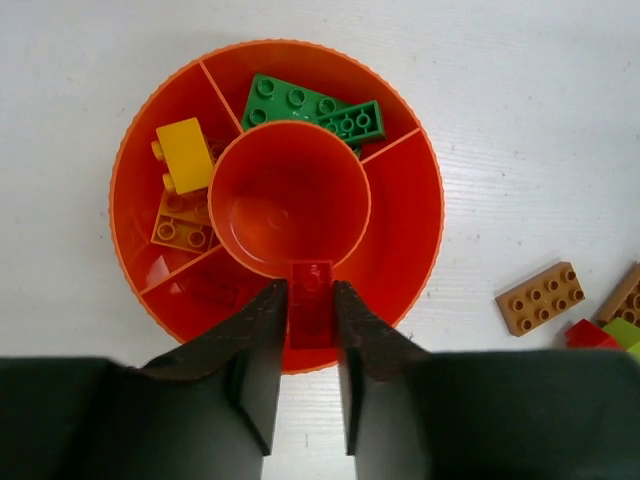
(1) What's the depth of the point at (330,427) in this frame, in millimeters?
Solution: 273mm.
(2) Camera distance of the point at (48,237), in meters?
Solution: 0.242m.
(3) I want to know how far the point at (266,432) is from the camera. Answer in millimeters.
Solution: 108mm.
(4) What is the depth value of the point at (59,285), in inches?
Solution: 9.6in.
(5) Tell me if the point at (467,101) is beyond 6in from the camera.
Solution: Yes.
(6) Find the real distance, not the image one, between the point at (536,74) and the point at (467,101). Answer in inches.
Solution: 2.5in.
